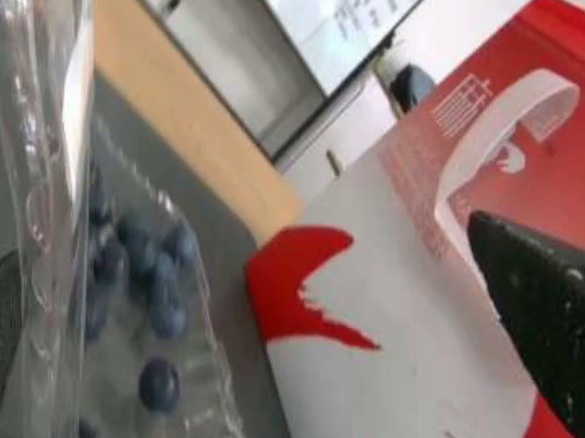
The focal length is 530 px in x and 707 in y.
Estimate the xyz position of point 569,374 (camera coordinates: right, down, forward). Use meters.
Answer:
(0.047, 0.020, 0.101)

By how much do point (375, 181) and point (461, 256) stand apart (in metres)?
0.08

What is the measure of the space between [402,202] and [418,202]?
0.039ft

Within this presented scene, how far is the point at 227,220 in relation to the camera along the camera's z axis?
1.699 ft

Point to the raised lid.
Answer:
(45, 76)

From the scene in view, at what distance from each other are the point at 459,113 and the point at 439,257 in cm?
8.3

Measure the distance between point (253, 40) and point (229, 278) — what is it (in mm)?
2523

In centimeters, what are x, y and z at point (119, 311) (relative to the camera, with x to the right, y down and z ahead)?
(-9.2, 3.7, 27.4)

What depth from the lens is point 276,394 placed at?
42.2 centimetres

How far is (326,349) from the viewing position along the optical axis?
394mm

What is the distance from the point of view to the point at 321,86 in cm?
302.9

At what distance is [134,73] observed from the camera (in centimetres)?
50.0

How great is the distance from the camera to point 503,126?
37.1cm

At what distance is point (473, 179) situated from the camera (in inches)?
14.59

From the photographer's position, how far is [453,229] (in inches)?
14.18

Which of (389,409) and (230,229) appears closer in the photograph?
(389,409)

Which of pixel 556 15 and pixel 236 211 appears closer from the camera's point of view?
pixel 556 15
